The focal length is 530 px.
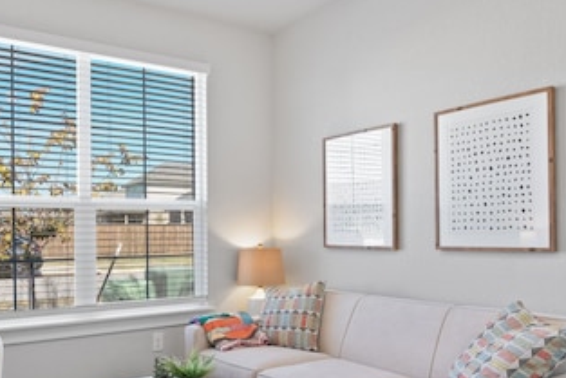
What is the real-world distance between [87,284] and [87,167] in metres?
0.81

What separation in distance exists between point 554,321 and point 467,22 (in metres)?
1.66

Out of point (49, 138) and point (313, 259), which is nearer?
point (49, 138)

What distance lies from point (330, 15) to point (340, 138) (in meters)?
0.91

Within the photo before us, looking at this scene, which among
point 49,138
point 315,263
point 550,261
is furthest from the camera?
point 315,263

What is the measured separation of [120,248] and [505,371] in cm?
253

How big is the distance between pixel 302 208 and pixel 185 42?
1549 mm

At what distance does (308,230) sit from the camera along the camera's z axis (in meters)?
4.11

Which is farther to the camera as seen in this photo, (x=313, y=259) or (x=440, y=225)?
(x=313, y=259)

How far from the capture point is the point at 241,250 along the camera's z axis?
13.7 feet

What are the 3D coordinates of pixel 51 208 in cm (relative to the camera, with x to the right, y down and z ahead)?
(-155, 13, 333)

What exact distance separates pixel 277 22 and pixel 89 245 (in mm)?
2277

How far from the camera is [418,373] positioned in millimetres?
2795

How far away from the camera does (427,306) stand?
9.81 ft

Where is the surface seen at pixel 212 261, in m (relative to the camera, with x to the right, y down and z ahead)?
(-0.56, 0.57, 4.04)

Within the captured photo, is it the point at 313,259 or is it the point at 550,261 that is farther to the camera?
the point at 313,259

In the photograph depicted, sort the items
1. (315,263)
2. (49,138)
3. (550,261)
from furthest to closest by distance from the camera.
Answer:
(315,263), (49,138), (550,261)

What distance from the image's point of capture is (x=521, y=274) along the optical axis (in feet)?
9.40

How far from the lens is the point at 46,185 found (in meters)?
3.32

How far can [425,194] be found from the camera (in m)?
3.35

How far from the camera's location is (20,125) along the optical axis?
3.24m

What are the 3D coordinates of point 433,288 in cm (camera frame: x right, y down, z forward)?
(87, 60, 326)

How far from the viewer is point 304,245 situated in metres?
4.12
